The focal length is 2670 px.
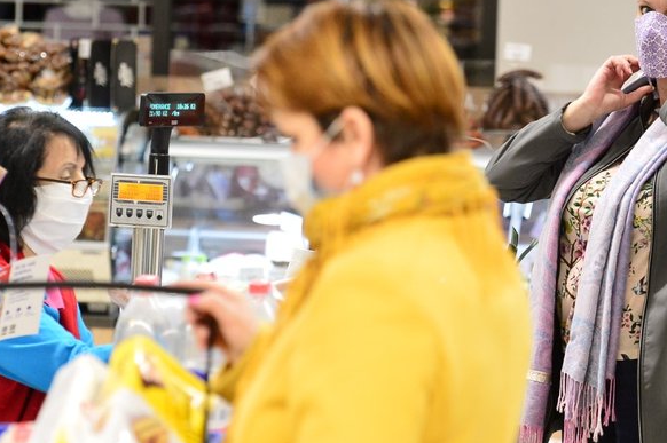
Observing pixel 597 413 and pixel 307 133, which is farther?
pixel 597 413

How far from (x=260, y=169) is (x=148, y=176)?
3929 millimetres

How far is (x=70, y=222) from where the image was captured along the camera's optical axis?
20.0 ft

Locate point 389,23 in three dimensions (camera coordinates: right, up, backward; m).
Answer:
(0.06, 0.22, -2.95)

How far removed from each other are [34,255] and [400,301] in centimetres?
310

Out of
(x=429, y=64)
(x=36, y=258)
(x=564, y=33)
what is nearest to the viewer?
(x=429, y=64)

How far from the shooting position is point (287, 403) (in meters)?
2.86

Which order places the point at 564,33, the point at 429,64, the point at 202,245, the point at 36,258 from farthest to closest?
1. the point at 564,33
2. the point at 202,245
3. the point at 36,258
4. the point at 429,64

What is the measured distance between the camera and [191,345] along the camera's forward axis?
4.71m

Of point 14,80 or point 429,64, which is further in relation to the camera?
point 14,80

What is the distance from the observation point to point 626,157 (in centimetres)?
567

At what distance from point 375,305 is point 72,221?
11.3ft

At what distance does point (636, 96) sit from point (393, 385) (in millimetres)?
3169

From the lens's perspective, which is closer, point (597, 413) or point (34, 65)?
point (597, 413)

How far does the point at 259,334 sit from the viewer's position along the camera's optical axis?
3215 mm

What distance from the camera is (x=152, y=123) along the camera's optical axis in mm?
6206

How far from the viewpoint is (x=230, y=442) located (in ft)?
9.81

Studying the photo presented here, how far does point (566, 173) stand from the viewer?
5.85 m

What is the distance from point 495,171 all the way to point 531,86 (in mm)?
4114

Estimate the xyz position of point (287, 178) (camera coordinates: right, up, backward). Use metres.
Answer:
(-0.05, 0.05, -3.14)

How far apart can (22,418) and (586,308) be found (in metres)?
1.33

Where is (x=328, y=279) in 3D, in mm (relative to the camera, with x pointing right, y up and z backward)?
(-5, -62, -2810)

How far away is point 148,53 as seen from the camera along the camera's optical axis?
12.7 m
